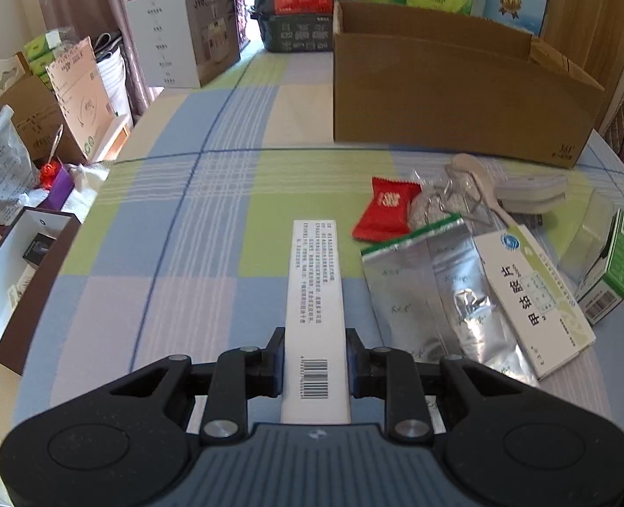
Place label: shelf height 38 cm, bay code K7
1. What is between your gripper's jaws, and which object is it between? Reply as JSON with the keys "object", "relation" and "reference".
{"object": "long white box with a barcode", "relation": "between", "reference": "black gripper jaws"}
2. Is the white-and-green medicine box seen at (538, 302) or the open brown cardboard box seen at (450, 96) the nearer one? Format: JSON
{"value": "white-and-green medicine box"}
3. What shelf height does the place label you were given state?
38 cm
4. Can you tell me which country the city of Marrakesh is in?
Morocco
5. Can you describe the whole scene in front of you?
A black gripper is positioned around a slim white box with printed text and a barcode. To the right are a small red packet, a silver foil bag and other small packages, with a large cardboard box behind them. More boxes and bags are cluttered together off to the left.
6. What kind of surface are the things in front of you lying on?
They are lying on a table covered with a checked cloth in blue, green and pale tones.
